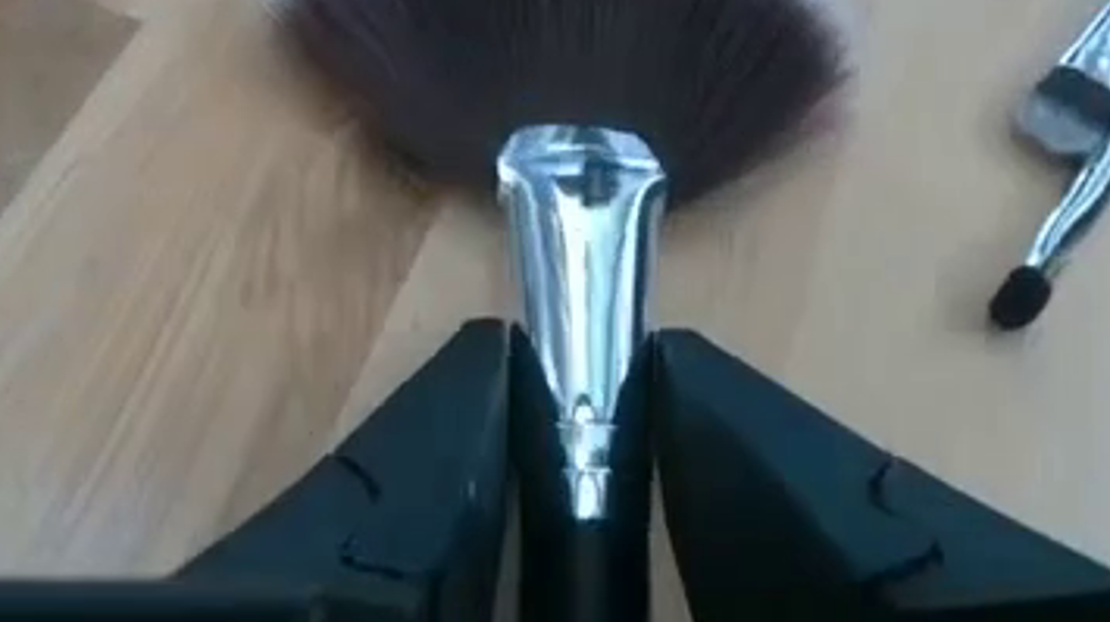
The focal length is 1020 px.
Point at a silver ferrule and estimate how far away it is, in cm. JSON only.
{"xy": [576, 398], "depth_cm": 10.1}
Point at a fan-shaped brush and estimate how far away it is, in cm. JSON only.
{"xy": [561, 26], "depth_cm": 12.5}
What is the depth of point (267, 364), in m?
0.101
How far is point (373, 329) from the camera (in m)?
0.104
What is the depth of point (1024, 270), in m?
0.111
